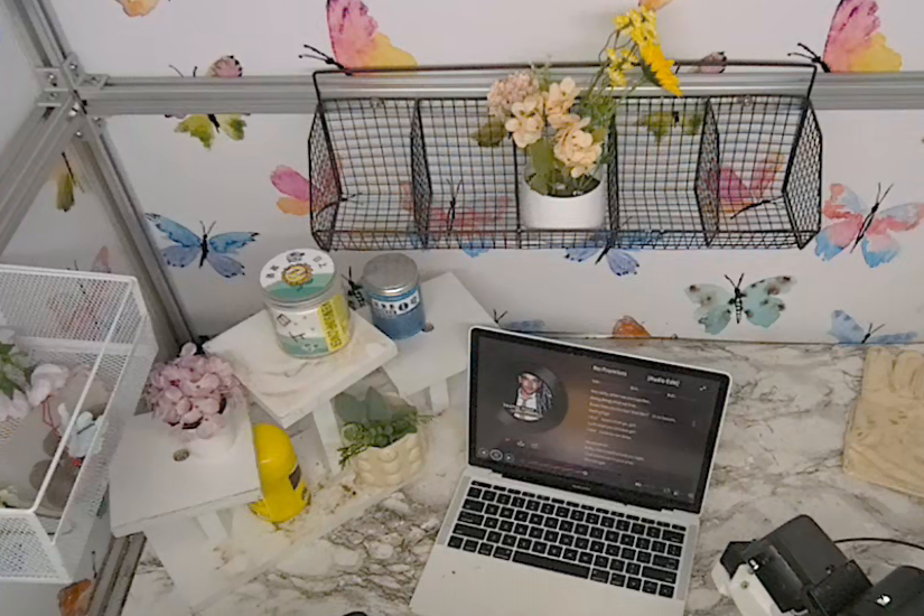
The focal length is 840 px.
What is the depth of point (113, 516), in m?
0.863
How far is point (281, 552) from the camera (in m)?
1.007
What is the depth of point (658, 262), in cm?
118.9
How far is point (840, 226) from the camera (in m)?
1.120
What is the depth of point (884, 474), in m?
1.083
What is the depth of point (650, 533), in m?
1.025
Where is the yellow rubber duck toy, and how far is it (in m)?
(279, 501), 0.982 m
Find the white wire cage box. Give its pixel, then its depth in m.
(5, 431), 0.760 m
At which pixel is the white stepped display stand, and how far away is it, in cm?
(347, 400), 101.0 cm
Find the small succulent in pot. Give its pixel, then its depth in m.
(383, 449), 0.990 m
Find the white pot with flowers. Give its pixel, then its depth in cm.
(558, 127), 82.7 cm
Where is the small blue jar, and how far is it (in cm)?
(395, 289), 97.1 cm
